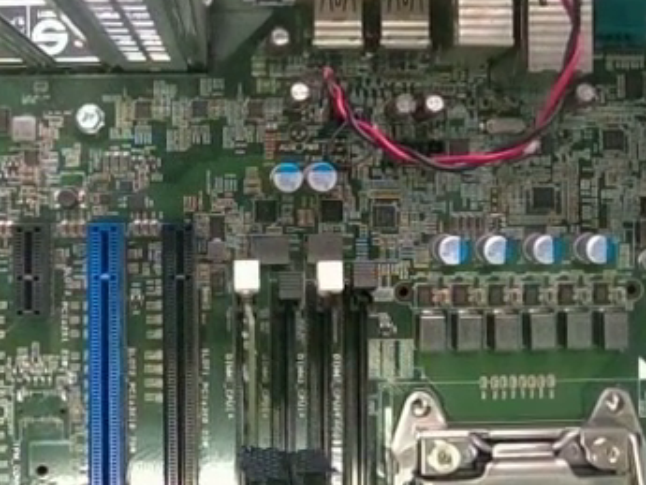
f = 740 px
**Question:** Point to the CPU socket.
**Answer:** x=523, y=461

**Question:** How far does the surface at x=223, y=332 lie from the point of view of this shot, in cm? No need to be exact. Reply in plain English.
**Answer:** Depth: 21 cm.

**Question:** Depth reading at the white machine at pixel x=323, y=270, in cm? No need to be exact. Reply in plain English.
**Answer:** The camera can't see the white machine from here.

